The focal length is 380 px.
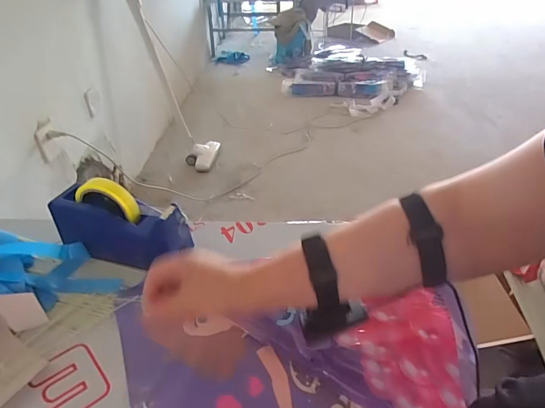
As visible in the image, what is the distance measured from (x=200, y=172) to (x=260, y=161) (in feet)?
0.92

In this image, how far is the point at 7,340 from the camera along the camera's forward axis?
0.48 m

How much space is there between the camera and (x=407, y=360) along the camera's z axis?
0.44 meters

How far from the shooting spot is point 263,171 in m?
1.67

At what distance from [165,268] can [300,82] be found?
2128mm

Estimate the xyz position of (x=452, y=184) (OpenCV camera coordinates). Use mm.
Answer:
(167, -18, 350)

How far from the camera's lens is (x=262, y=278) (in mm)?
390

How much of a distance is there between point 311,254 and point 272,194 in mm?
1184

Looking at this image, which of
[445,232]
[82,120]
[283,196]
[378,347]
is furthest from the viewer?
[283,196]

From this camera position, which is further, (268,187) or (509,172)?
(268,187)

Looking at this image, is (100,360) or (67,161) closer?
(100,360)

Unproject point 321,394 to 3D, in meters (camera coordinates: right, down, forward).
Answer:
(0.054, 0.211, 0.418)

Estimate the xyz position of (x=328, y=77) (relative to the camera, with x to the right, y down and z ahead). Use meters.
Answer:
(0.348, -0.783, 2.337)

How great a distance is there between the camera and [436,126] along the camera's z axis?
2.05m

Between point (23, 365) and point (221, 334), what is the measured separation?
232mm

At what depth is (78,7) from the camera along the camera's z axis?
118.9 centimetres

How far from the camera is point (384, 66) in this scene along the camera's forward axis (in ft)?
7.65

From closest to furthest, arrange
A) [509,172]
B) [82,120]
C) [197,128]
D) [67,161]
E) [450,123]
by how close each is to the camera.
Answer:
1. [509,172]
2. [67,161]
3. [82,120]
4. [197,128]
5. [450,123]

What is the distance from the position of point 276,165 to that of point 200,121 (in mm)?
435

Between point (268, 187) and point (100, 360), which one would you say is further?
point (268, 187)

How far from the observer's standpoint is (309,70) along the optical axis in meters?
2.50

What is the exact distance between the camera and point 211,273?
0.40m

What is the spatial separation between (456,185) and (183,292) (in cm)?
28.9
